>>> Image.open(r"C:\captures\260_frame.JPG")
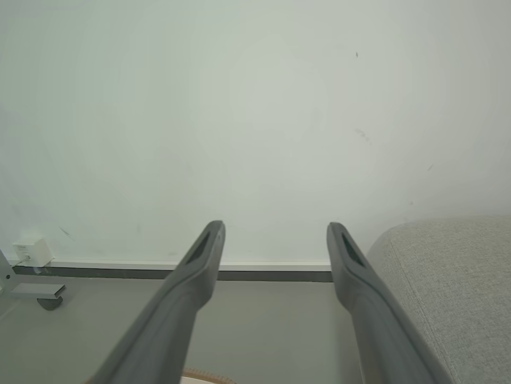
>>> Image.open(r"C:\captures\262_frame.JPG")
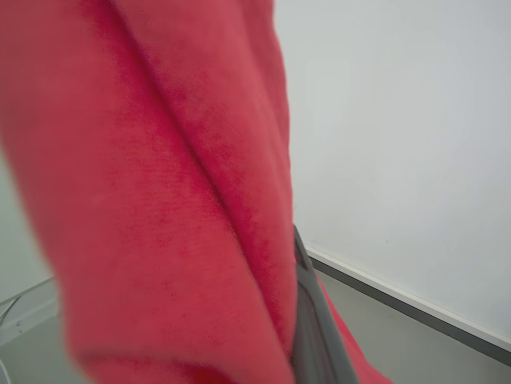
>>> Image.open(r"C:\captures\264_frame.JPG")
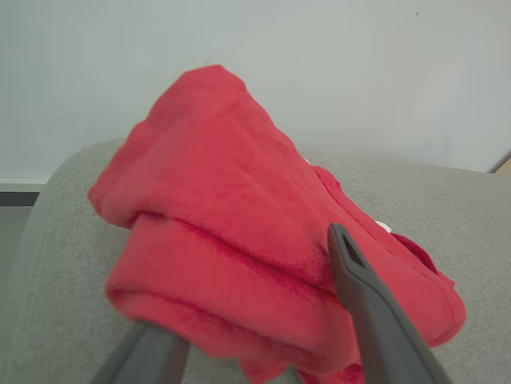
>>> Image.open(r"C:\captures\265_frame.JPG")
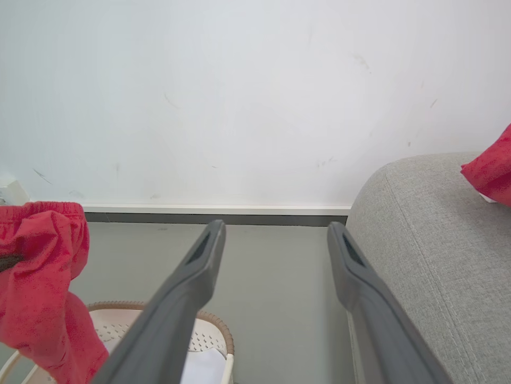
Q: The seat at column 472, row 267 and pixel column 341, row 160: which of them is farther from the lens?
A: Pixel column 341, row 160.
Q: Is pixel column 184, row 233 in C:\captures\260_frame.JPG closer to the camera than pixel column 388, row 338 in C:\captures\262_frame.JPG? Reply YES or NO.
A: NO.
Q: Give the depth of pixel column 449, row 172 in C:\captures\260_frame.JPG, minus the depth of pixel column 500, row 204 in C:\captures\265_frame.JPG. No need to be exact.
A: 34 cm.
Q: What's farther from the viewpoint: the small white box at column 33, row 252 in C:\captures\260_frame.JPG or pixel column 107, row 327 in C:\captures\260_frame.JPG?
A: The small white box at column 33, row 252 in C:\captures\260_frame.JPG.
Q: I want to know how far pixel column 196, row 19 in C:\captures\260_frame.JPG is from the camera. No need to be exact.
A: About 57 cm.
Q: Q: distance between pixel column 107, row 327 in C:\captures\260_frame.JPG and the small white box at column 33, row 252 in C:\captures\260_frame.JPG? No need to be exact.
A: About 40 cm.
